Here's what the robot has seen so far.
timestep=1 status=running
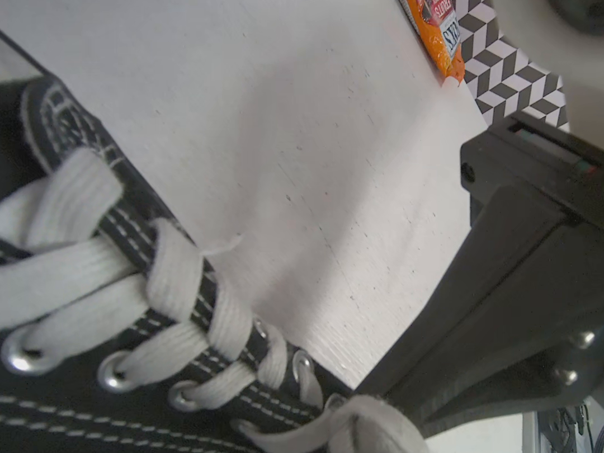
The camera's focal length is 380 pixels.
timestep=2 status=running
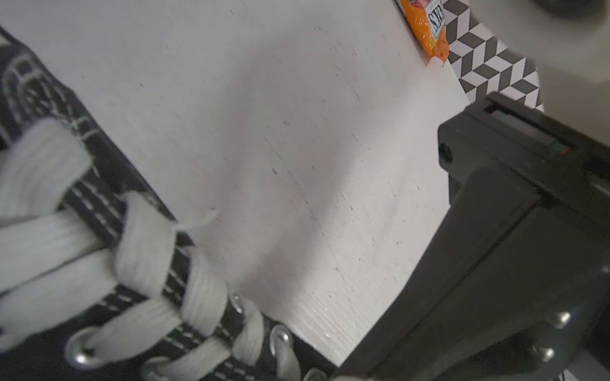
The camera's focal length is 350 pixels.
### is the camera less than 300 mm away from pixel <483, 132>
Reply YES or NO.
YES

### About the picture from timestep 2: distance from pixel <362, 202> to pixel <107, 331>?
About 173 mm

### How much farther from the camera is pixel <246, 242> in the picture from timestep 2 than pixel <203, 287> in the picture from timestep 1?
68 mm

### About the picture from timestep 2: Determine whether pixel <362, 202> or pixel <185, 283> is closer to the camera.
Pixel <185, 283>

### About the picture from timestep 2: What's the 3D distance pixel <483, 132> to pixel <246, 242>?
About 104 mm

